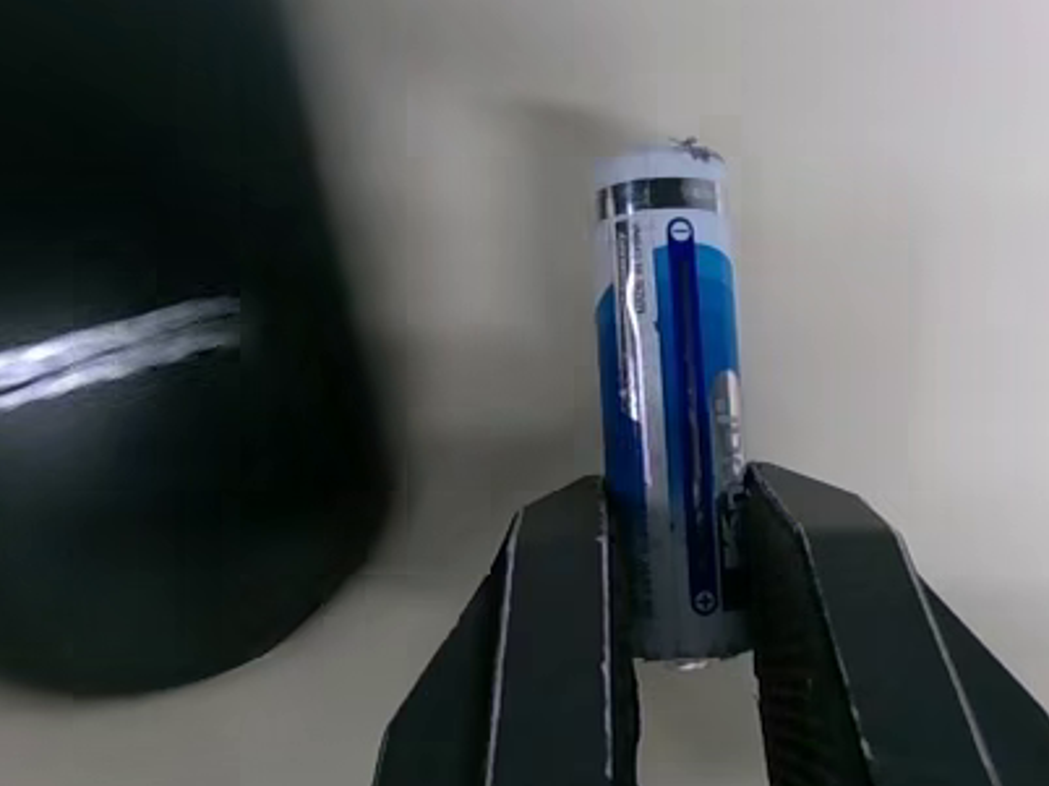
Can you estimate how long the blue-and-white battery is? -> 4.6 centimetres.
need width of the blue-and-white battery -> 1.2 centimetres.
Range to the blue-and-white battery? -> 9.2 centimetres.
